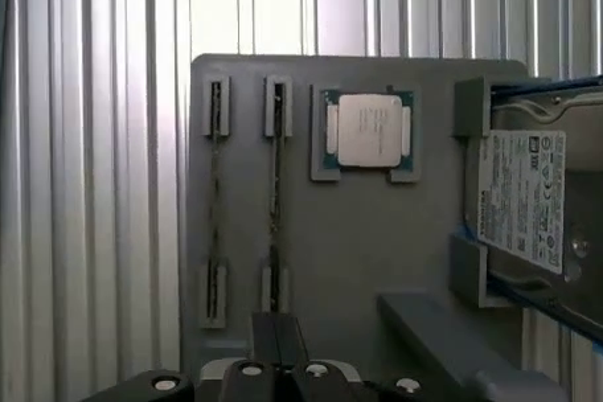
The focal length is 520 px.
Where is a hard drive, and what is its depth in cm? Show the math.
Location: (560, 202)
Endpoints: (560, 83), (560, 320)
Size in pixels = 320 - 83 = 237 px
True size ≈ 10.4 cm
Depth = focal length × true size / size in pixels = 520 × 10.4 / 237 = 22.8 cm
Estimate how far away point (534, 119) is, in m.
0.24
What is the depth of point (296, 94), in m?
0.32
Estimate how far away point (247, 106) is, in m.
0.32
